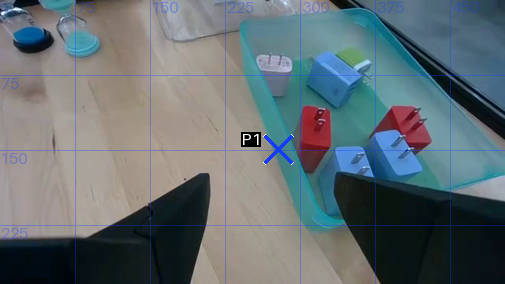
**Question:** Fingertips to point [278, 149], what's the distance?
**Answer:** 169 millimetres from the fingertips.

